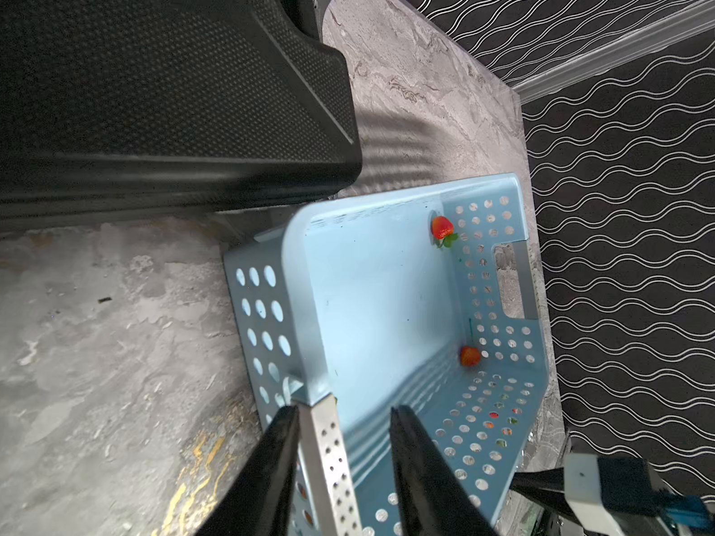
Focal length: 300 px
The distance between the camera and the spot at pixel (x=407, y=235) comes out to 29 centimeters.
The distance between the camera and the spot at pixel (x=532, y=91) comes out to 69 centimeters.
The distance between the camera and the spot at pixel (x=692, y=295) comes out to 57 centimeters.
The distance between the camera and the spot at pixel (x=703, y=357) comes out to 57 centimeters.
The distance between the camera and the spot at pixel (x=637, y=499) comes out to 19 centimeters.
